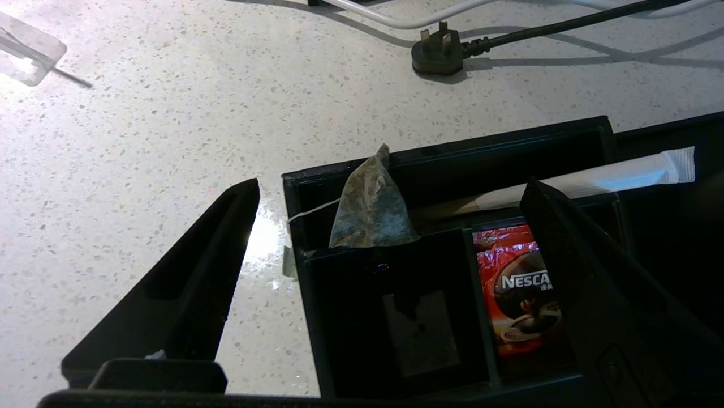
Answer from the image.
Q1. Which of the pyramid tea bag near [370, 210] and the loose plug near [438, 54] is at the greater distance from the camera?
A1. loose plug

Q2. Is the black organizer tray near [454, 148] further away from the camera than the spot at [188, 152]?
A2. No

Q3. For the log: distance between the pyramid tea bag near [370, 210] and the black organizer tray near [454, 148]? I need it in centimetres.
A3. 5.7

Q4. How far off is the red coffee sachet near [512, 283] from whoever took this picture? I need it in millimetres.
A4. 200

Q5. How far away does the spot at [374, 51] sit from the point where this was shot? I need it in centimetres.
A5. 29.9

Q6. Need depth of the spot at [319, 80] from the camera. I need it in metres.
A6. 0.291

